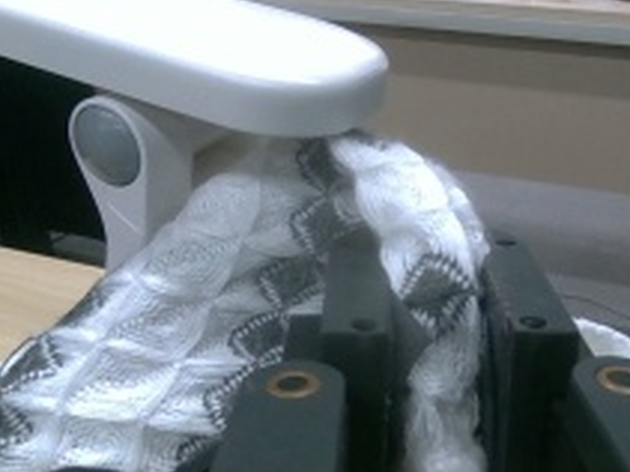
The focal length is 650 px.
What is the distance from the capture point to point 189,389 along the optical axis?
9.5 cm

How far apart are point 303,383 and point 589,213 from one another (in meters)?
2.263

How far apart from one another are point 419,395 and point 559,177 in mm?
1575

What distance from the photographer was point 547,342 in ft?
0.242

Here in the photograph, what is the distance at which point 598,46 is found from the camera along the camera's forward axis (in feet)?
4.466

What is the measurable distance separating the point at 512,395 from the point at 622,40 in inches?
57.32

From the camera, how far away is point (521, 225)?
2059 millimetres

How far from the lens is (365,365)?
76 millimetres

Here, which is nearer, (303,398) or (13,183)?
(303,398)

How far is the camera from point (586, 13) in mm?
1335

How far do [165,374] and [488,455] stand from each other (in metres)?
0.047

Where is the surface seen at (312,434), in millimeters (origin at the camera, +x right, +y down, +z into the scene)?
(0, 19, 64)

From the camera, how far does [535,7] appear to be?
4.489 ft

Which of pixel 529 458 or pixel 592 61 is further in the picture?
pixel 592 61

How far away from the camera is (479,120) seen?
60.77 inches

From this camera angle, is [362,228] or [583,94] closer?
[362,228]

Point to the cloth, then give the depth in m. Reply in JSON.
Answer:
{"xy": [225, 312], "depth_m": 0.098}

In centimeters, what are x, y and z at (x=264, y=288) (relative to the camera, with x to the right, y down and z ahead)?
(-0.7, 0.8, 9.9)
